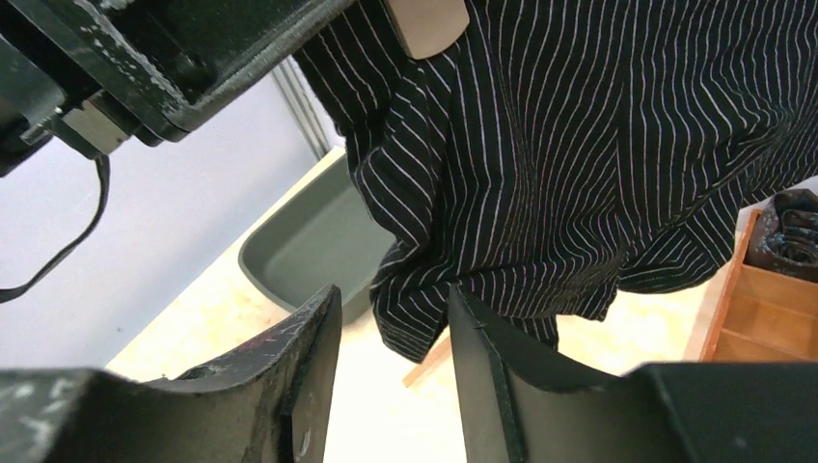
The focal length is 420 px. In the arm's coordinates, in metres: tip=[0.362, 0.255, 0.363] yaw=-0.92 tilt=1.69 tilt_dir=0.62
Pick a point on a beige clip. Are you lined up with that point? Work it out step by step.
Beige clip: pixel (430, 19)
Where the gripper would land, going straight down: (398, 291)
Offset right in the image ≈ 0.031 m
Offset up in the image ≈ 0.024 m
Image right, in the arm's axes = (cos(yaw), sin(yaw)) = (cos(-0.92), sin(-0.92)) = (0.606, -0.796)
Image up, in the arm's axes = (-sin(yaw), cos(yaw)) = (0.796, 0.606)
Move = offset right × image right + offset up × image up = 0.031 × (0.606, -0.796) + 0.024 × (0.796, 0.606) = (0.038, -0.010) m
New position = tip + move = (0.362, 0.255) + (0.038, -0.010) = (0.400, 0.245) m
Distance to move = √(0.038² + (-0.010)²) = 0.039 m
Lined up (within 0.02 m)? 0.039 ≥ 0.02, so no
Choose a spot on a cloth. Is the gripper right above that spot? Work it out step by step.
Cloth: pixel (566, 149)
Where the gripper would land, going straight down: (398, 291)
Offset right in the image ≈ 0.068 m
Offset up in the image ≈ 0.037 m
Image right, in the arm's axes = (cos(yaw), sin(yaw)) = (cos(-0.92), sin(-0.92)) = (0.606, -0.796)
Image up, in the arm's axes = (-sin(yaw), cos(yaw)) = (0.796, 0.606)
Move = offset right × image right + offset up × image up = 0.068 × (0.606, -0.796) + 0.037 × (0.796, 0.606) = (0.071, -0.032) m
New position = tip + move = (0.362, 0.255) + (0.071, -0.032) = (0.433, 0.223) m
Distance to move = √(0.071² + (-0.032)²) = 0.078 m
Lined up (within 0.02 m)? 0.078 ≥ 0.02, so no
